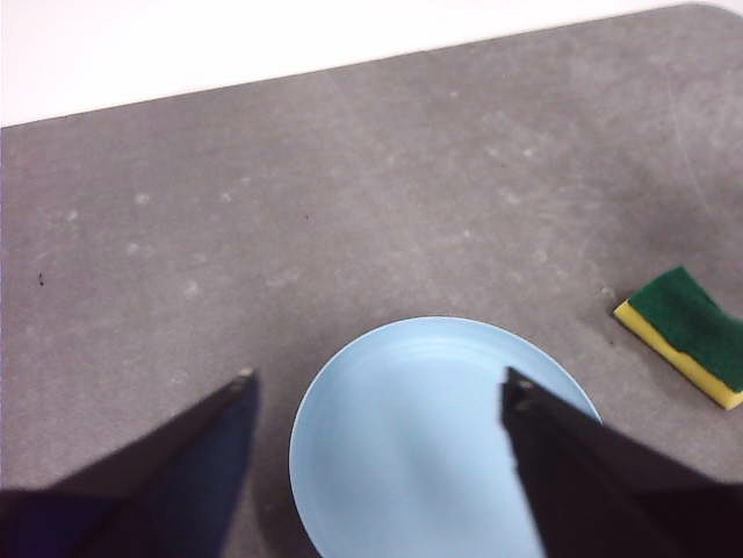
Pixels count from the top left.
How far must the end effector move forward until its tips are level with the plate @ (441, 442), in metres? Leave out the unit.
0.182
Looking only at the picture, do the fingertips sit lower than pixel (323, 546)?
no
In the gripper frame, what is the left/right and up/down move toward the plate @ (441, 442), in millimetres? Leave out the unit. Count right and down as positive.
[41, 157]
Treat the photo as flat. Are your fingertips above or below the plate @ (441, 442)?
above
